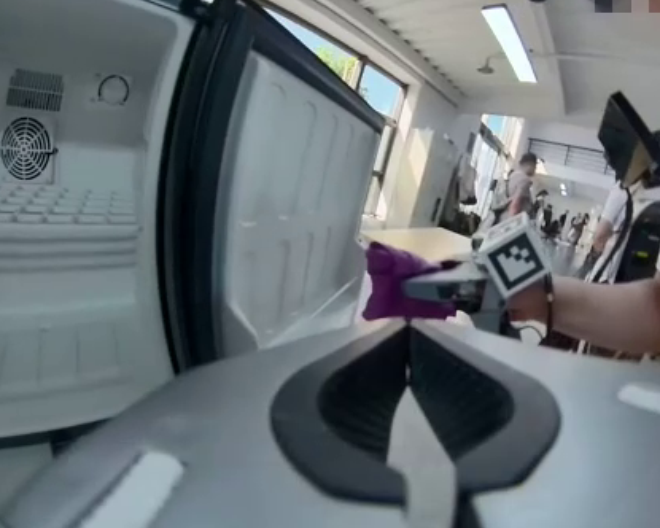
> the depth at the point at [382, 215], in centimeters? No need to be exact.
328 cm
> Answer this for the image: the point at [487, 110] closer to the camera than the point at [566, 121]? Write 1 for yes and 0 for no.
0
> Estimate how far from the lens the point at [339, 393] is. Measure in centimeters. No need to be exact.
8 cm
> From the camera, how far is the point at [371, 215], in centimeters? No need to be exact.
330 cm
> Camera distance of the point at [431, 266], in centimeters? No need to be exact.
32 cm
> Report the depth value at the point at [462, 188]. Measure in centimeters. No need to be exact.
315 cm
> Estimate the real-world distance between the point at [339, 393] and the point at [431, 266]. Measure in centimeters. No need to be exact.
28 cm
